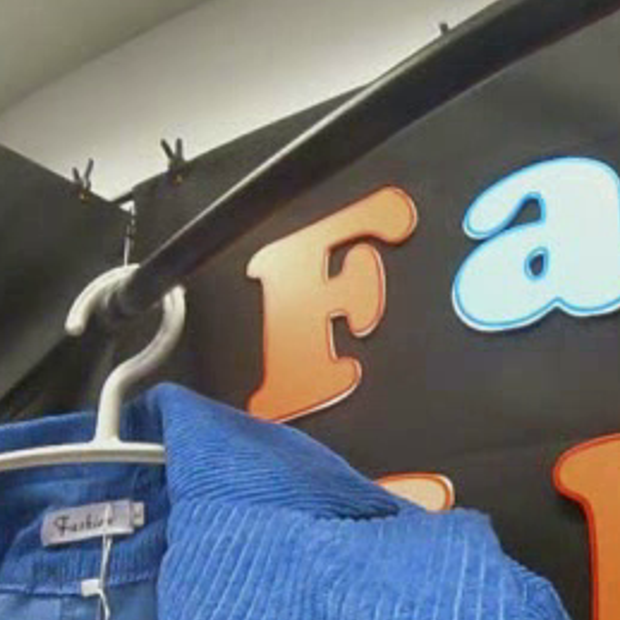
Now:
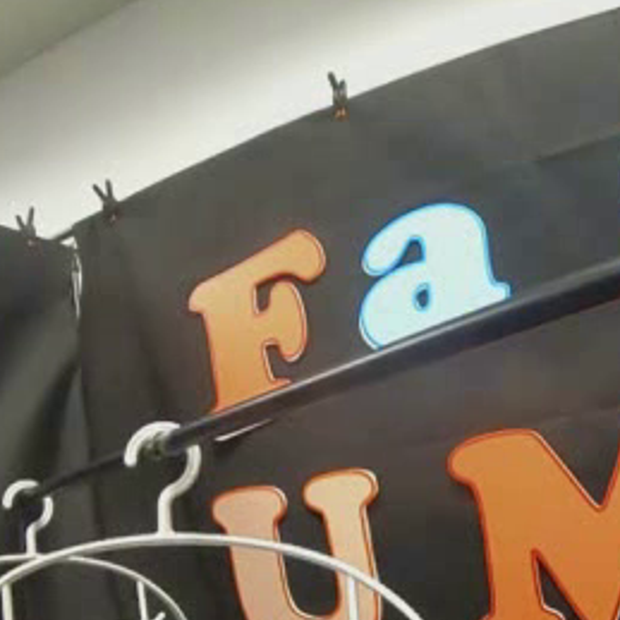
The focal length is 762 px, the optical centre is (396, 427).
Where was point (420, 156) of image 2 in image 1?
[544, 105]
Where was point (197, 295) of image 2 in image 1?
[258, 259]
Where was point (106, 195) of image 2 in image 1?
[174, 152]
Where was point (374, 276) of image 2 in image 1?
[477, 238]
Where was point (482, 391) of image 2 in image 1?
[606, 383]
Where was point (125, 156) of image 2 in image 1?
[209, 124]
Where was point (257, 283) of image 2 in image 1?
[331, 245]
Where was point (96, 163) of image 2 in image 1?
[176, 129]
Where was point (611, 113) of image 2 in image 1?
out of view
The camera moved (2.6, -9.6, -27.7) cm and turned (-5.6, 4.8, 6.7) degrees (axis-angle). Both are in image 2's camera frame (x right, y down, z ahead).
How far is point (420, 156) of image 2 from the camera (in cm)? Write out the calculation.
Same point in image 1: (544, 105)
Lens distortion: too large to triangulate
Depth by eye ≈ 117.2 cm
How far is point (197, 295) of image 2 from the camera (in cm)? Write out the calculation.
Same point in image 1: (258, 259)
Lens distortion: too large to triangulate
Depth by eye ≈ 135.1 cm
